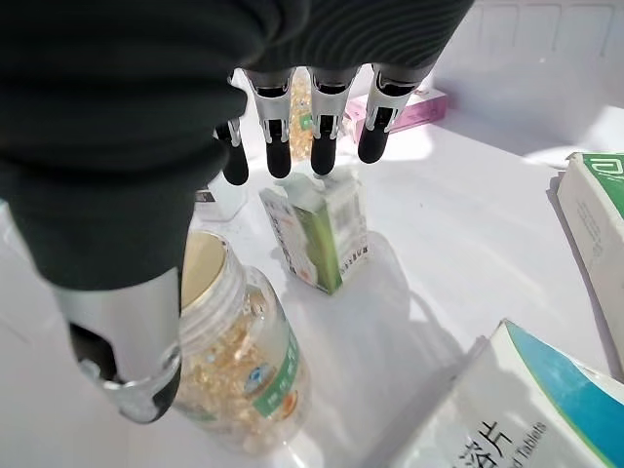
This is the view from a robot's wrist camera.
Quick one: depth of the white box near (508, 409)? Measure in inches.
3.9 inches
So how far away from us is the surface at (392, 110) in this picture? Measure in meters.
0.134 meters
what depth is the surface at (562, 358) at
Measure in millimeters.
107 millimeters
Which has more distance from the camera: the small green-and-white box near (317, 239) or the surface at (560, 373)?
the small green-and-white box near (317, 239)
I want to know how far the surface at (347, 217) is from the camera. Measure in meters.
0.171 meters
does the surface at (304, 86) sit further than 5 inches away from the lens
yes
